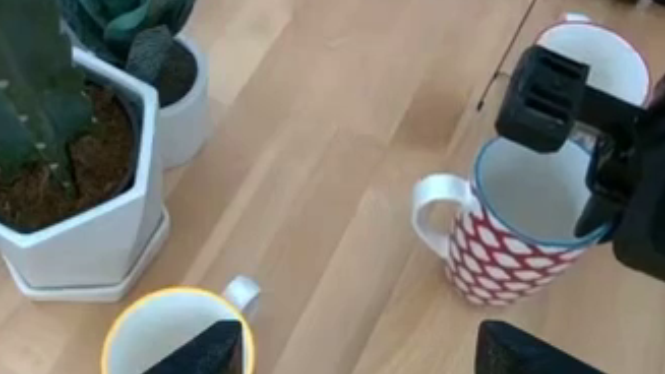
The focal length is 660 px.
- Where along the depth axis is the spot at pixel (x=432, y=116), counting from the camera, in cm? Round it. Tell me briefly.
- The spot at pixel (x=432, y=116) appears at a camera distance of 62 centimeters.
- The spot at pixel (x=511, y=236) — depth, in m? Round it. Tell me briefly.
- Looking through the camera, the spot at pixel (x=511, y=236) is about 0.38 meters away.
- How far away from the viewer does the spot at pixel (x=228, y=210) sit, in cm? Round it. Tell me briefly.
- The spot at pixel (x=228, y=210) appears at a camera distance of 54 centimeters.
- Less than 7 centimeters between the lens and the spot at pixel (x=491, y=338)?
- no
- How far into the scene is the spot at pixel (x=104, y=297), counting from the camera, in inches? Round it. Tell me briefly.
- In camera coordinates, the spot at pixel (x=104, y=297) has a depth of 19 inches.
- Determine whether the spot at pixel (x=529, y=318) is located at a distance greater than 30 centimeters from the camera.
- yes
